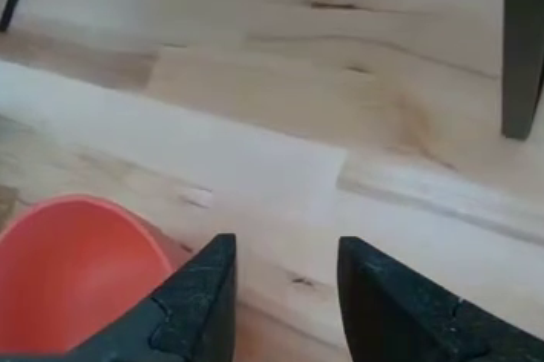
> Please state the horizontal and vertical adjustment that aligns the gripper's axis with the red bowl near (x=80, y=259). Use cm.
It's 10.7 centimeters to the left and 9.5 centimeters down.
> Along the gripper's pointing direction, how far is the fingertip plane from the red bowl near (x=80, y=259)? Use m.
Around 0.160 meters forward.
